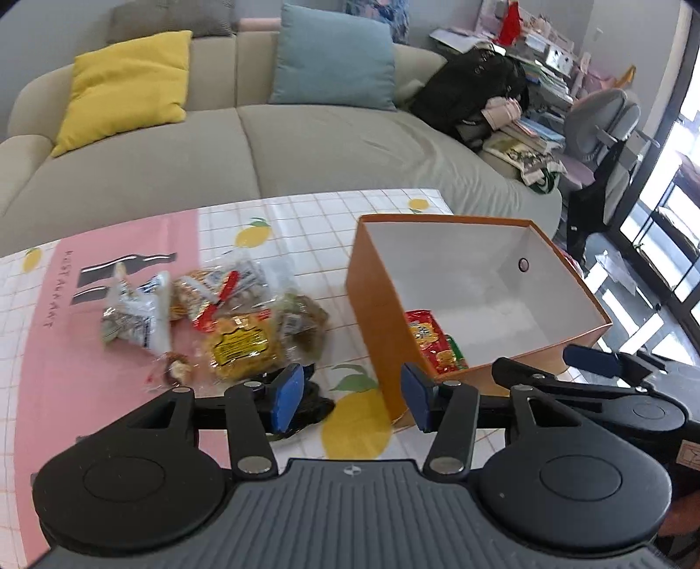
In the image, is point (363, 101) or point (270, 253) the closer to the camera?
point (270, 253)

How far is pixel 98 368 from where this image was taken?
299mm

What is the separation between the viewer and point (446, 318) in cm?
44.6

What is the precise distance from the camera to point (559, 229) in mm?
1279

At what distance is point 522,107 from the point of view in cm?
101.0

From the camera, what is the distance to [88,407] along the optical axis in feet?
0.865

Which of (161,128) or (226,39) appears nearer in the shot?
(161,128)

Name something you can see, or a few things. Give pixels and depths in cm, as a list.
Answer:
- worktop [306,228]: 53.5 cm

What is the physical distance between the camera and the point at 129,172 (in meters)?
0.575

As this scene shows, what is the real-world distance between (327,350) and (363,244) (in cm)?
13.2

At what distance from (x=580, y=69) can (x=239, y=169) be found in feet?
6.700

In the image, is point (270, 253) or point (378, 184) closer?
point (270, 253)

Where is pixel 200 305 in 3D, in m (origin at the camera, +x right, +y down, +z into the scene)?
(-0.173, 0.015, 0.344)

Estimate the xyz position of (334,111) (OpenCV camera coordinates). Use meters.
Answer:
(-0.054, -0.591, 0.949)

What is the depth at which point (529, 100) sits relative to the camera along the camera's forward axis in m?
0.982

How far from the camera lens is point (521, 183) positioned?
0.917 metres

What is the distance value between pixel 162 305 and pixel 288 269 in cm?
17.9

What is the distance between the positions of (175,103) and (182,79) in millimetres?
119
